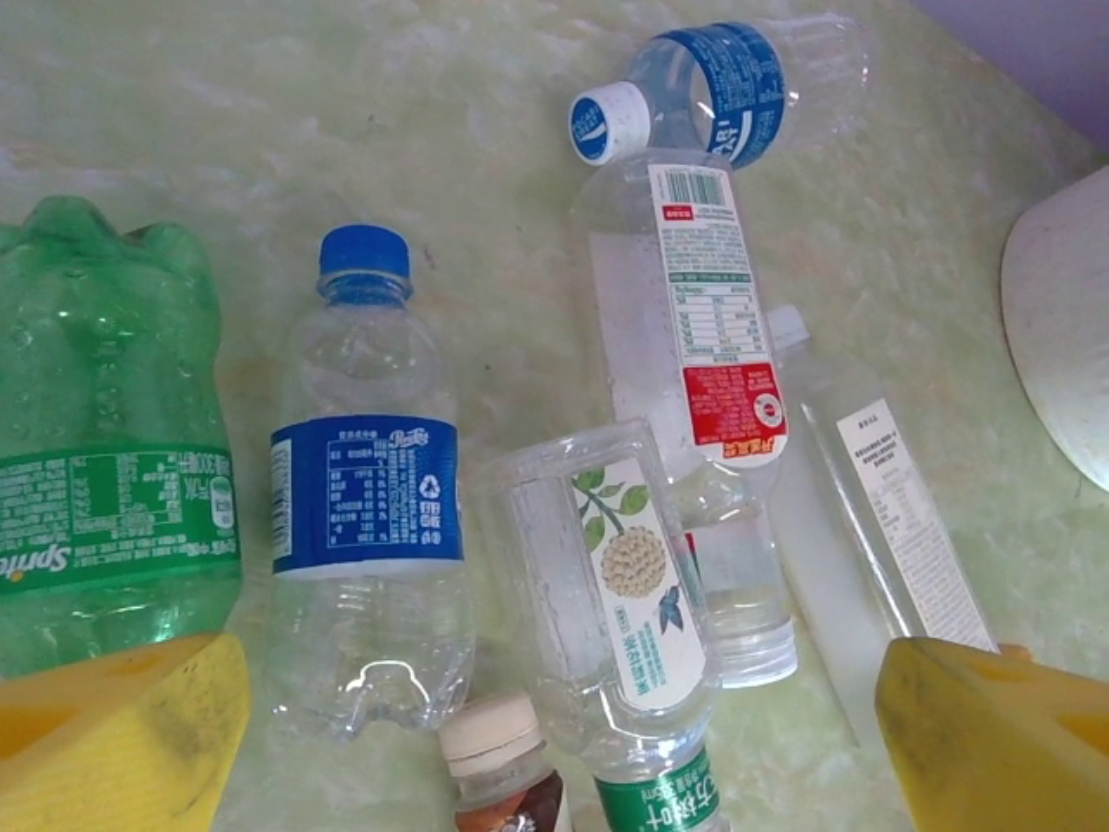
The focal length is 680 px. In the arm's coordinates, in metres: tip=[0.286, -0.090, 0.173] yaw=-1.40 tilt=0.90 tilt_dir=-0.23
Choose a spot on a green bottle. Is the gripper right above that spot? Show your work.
Green bottle: at (116, 493)
Going straight down, the gripper lands at: (392, 622)
Gap right in the picture ≈ -0.070 m
Gap up in the picture ≈ 0.028 m
Picture right, in the arm's axes = (cos(yaw), sin(yaw)) = (cos(-1.40), sin(-1.40)) = (0.170, -0.985)
Picture up, in the arm's axes = (-sin(yaw), cos(yaw)) = (0.985, 0.170)
Move = gap right × picture right + gap up × picture up = -0.070 × (0.170, -0.985) + 0.028 × (0.985, 0.170) = (0.016, 0.074) m
Target = tip + move = (0.286, -0.090) + (0.016, 0.074) = (0.302, -0.016) m
Length of the move = √(0.016² + 0.074²) = 0.076 m
Lined up (within 0.02 m)? 0.076 ≥ 0.02, so no
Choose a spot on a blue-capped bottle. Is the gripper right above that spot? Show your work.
Blue-capped bottle: at (371, 616)
Going straight down, the gripper lands at: (392, 622)
Gap right in the picture ≈ -0.006 m
Gap up in the picture ≈ 0.001 m
Picture right, in the arm's axes = (cos(yaw), sin(yaw)) = (cos(-1.40), sin(-1.40)) = (0.170, -0.985)
Picture up, in the arm's axes = (-sin(yaw), cos(yaw)) = (0.985, 0.170)
Move = gap right × picture right + gap up × picture up = -0.006 × (0.170, -0.985) + 0.001 × (0.985, 0.170) = (0.000, 0.006) m
Target = tip + move = (0.286, -0.090) + (0.000, 0.006) = (0.286, -0.084) m
Length of the move = √(0.000² + 0.006²) = 0.006 m
Lined up (within 0.02 m)? 0.006 < 0.02, so yes
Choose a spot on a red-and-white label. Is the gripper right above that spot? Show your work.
Red-and-white label: at (737, 415)
Going straight down, the gripper lands at: (392, 622)
Gap right in the picture ≈ 0.117 m
Gap up in the picture ≈ 0.074 m
Picture right, in the arm's axes = (cos(yaw), sin(yaw)) = (cos(-1.40), sin(-1.40)) = (0.170, -0.985)
Picture up, in the arm's axes = (-sin(yaw), cos(yaw)) = (0.985, 0.170)
Move = gap right × picture right + gap up × picture up = 0.117 × (0.170, -0.985) + 0.074 × (0.985, 0.170) = (0.093, -0.103) m
Target = tip + move = (0.286, -0.090) + (0.093, -0.103) = (0.379, -0.193) m
Length of the move = √(0.093² + (-0.103)²) = 0.139 m
Lined up (within 0.02 m)? 0.139 ≥ 0.02, so no
